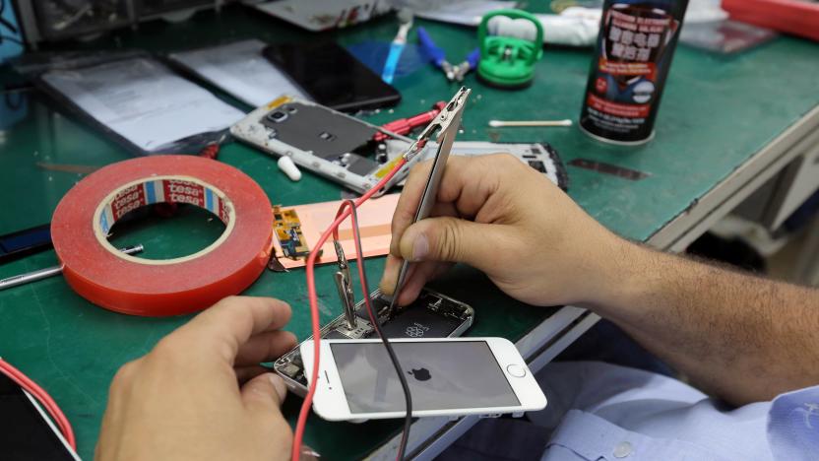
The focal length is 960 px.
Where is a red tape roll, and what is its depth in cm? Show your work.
Position in the image: (165, 274)
Endpoints: (55, 244), (270, 227)
Size in the image = √((270 - 55)² + (244 - 227)²) = 216 px
Actual size ≈ 12.9 cm
Depth = focal length · actual size / size in the image = 960 · 12.9 / 216 = 57.3 cm
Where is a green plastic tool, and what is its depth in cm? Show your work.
Position in the image: (509, 50)
Endpoints: (503, 87), (515, 10)
Size in the image = √((515 - 503)² + (87 - 10)²) = 78 px
Actual size ≈ 6.9 cm
Depth = focal length · actual size / size in the image = 960 · 6.9 / 78 = 84.9 cm
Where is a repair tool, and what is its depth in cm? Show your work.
Position in the image: (438, 166)
Endpoints: (389, 316), (462, 88)
Size in the image = √((462 - 389)² + (316 - 88)²) = 239 px
Actual size ≈ 12.8 cm
Depth = focal length · actual size / size in the image = 960 · 12.8 / 239 = 51.4 cm
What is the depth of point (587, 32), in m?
0.925
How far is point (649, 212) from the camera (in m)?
0.689
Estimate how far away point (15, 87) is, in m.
0.768
